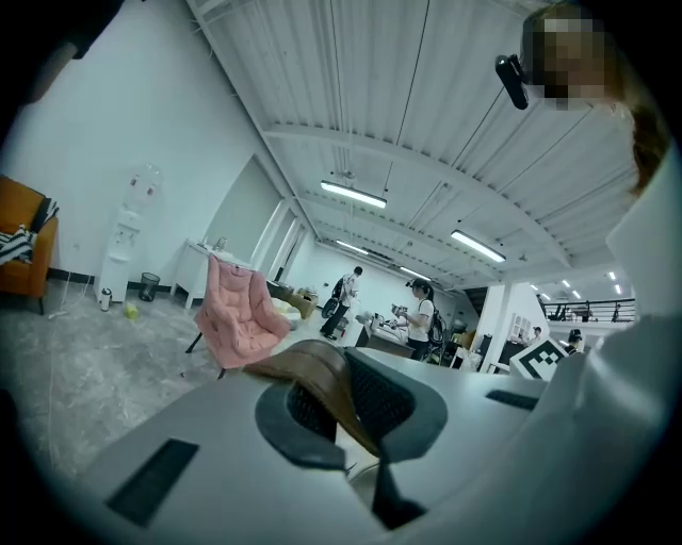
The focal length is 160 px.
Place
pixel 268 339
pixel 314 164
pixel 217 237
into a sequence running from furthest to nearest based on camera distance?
pixel 314 164, pixel 217 237, pixel 268 339

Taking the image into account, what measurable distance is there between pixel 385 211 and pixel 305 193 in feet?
6.450

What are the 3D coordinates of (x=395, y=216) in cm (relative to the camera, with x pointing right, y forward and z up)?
(116.5, 314.8, 113.2)

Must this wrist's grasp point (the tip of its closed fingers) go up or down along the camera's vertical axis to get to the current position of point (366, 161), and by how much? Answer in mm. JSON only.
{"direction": "up", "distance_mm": 1659}

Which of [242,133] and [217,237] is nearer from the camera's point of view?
[242,133]

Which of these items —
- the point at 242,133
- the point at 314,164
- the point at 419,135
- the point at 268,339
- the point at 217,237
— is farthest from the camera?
the point at 314,164

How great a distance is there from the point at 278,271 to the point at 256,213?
1.900 metres

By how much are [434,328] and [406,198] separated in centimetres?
207.9

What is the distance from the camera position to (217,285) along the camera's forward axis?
104.7 centimetres

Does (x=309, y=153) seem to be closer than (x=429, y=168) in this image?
No

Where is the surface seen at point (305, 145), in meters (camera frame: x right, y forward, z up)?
(-0.547, 2.155, 2.008)

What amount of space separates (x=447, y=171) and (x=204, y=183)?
300.6 centimetres

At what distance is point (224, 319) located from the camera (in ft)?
2.702

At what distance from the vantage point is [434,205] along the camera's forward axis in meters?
2.323

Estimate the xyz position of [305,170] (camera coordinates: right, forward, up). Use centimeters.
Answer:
(-67.3, 282.5, 196.8)

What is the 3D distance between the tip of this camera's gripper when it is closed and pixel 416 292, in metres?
1.908

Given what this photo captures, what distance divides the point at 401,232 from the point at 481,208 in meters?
1.689

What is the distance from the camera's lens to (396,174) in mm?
2074

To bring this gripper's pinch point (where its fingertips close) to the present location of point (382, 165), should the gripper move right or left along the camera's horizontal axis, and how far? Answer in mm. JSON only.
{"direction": "right", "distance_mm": 599}

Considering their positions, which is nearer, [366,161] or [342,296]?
[366,161]

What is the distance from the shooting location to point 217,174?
1694 millimetres

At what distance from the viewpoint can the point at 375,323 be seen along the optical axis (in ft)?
5.528

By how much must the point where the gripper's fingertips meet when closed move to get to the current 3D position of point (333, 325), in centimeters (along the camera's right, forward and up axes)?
(-14.1, 300.2, -103.2)

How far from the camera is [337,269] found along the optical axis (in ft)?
15.485

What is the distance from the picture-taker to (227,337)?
0.826 m

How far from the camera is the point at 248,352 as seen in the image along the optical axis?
36.05 inches

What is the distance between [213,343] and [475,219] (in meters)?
3.524
